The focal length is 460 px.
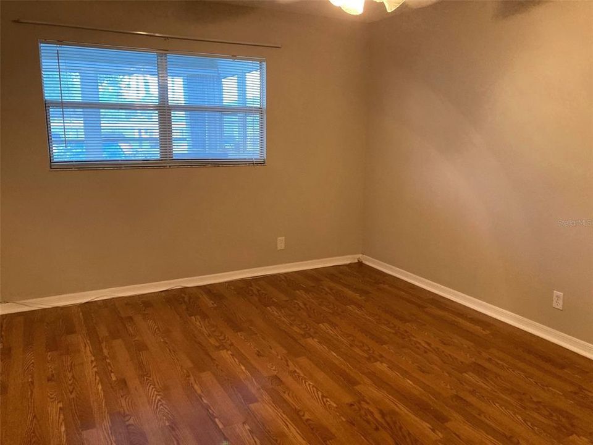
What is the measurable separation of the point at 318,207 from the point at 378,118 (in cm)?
103

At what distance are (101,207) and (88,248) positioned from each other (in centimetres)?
33

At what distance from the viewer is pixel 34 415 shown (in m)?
2.15

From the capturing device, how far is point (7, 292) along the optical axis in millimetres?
3344

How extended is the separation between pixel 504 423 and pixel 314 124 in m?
2.96

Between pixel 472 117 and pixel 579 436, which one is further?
pixel 472 117

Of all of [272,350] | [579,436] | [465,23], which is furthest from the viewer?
[465,23]

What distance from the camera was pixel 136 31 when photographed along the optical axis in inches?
136

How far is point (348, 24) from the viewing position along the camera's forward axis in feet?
14.1

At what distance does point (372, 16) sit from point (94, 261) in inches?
126

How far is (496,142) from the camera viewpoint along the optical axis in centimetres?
323

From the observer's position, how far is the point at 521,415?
218 cm

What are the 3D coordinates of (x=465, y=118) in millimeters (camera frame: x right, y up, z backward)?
(1281, 785, -3463)

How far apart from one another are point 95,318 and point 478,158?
9.90 ft

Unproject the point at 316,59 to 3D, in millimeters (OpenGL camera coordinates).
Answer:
(184, 1494, -4191)

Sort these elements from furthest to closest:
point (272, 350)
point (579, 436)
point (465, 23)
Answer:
point (465, 23)
point (272, 350)
point (579, 436)

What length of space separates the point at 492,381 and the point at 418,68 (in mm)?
2565

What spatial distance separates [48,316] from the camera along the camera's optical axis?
329 centimetres

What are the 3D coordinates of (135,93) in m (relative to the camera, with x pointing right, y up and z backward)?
(-1.24, 1.00, -3.53)

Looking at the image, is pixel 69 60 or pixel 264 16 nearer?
pixel 69 60

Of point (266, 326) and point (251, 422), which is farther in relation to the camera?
point (266, 326)

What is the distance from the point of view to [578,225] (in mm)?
2793

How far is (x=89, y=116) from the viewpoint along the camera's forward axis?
3.41 m
